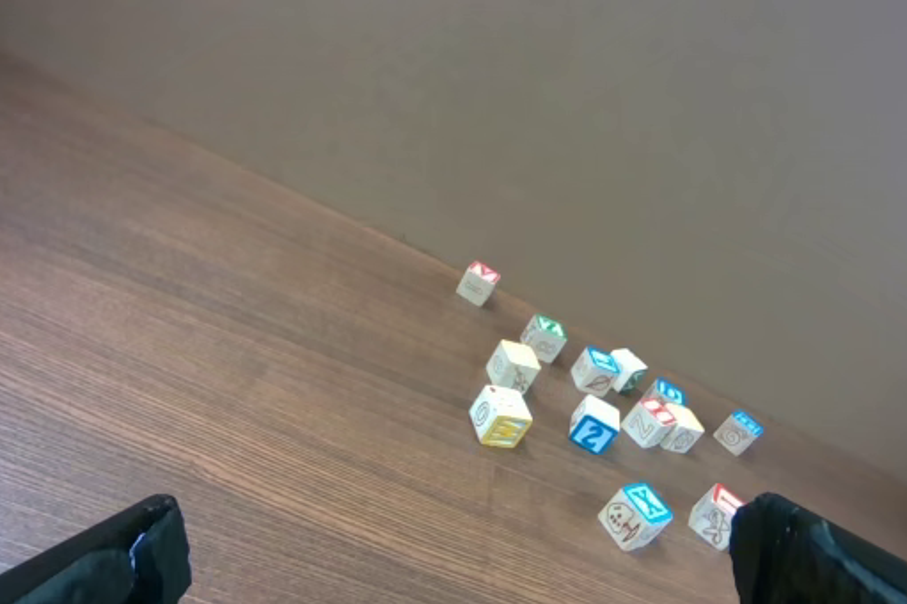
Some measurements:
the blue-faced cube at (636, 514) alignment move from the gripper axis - Right 4.3 inches, down 8.1 inches
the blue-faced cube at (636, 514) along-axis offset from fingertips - 8.2 inches
